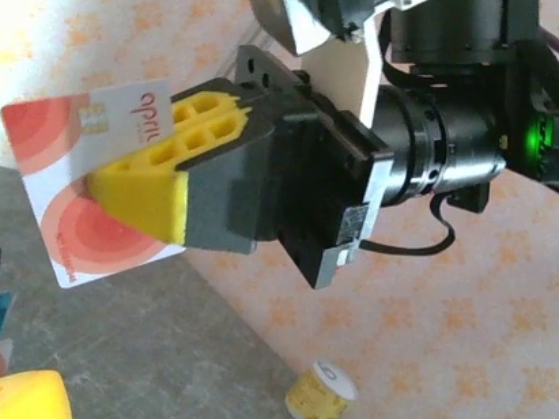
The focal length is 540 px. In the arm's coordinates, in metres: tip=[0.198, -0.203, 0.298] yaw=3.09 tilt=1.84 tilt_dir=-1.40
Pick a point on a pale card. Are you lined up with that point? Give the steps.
Pale card: pixel (63, 187)
Going straight down, the gripper lands: below the image
Offset right in the image ≈ -0.096 m
Offset up in the image ≈ 0.097 m
Image right, in the arm's axes = (cos(yaw), sin(yaw)) = (cos(3.09), sin(3.09)) = (-0.999, 0.052)
Image up, in the arm's axes = (-sin(yaw), cos(yaw)) = (-0.052, -0.999)
Move = offset right × image right + offset up × image up = -0.096 × (-0.999, 0.052) + 0.097 × (-0.052, -0.999) = (0.091, -0.102) m
Target = tip + move = (0.198, -0.203) + (0.091, -0.102) = (0.289, -0.305) m
Length of the move = √(0.091² + (-0.102)²) = 0.137 m
Lined up (within 0.02 m)? 0.137 ≥ 0.02, so no
